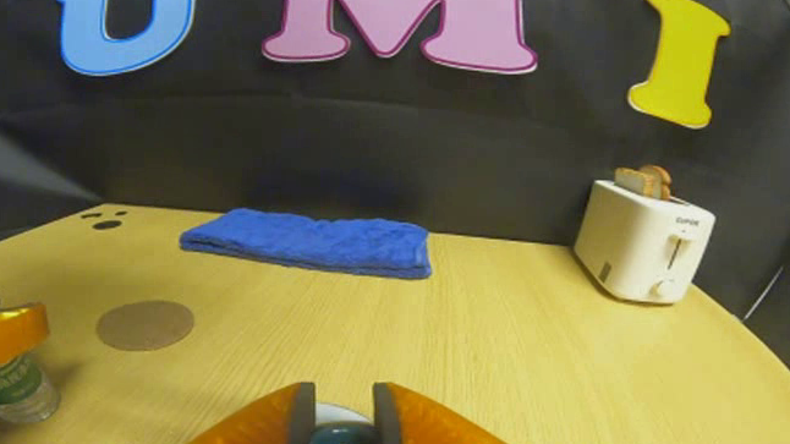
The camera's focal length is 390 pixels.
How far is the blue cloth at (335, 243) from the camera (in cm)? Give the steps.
Actual size ≈ 34.7 cm
Edges: (187, 230), (426, 251)
Size in pixels = √((426 − 187)² + (251 − 230)²) = 240 px
Distance = focal length × actual size / size in pixels = 390 × 34.7 / 240 = 56.4 cm
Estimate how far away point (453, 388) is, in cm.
28.9
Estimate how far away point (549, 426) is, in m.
0.236
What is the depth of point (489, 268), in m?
0.531
